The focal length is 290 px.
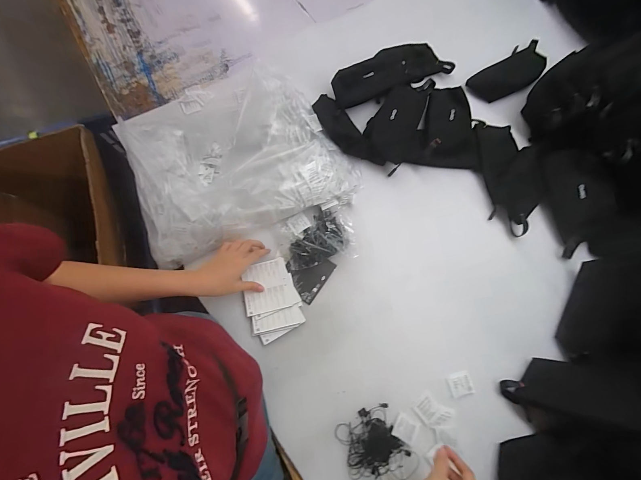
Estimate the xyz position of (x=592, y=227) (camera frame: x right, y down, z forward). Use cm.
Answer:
(53.6, -2.4, 58.8)

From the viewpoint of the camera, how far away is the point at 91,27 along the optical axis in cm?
84.1

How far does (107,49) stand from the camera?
828 mm

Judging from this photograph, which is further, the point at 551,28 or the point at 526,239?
the point at 551,28

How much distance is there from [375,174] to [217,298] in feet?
1.42

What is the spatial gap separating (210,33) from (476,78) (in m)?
0.75

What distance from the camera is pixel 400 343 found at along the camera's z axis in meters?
0.58

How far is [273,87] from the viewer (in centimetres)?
67.3

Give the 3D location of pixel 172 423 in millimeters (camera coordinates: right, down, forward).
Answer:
(-126, 156, 251)

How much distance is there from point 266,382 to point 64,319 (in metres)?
0.39

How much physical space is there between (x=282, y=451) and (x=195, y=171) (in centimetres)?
55.6

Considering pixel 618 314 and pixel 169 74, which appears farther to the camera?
pixel 169 74

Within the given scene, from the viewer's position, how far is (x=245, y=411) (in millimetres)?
383

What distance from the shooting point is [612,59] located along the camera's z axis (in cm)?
58.3

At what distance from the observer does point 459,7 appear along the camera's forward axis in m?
0.87

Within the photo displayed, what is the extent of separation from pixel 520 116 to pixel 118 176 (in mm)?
1353

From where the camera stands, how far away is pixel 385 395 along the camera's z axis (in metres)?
0.54

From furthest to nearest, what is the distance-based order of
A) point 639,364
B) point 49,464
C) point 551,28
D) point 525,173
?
point 551,28 > point 525,173 > point 639,364 > point 49,464

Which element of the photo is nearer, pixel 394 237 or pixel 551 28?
pixel 394 237

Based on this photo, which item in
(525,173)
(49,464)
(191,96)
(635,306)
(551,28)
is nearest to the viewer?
(49,464)

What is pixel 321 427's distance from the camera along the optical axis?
51.9cm

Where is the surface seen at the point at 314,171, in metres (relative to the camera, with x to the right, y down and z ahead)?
(-0.013, -0.144, 0.619)

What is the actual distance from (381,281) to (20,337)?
53.8 cm
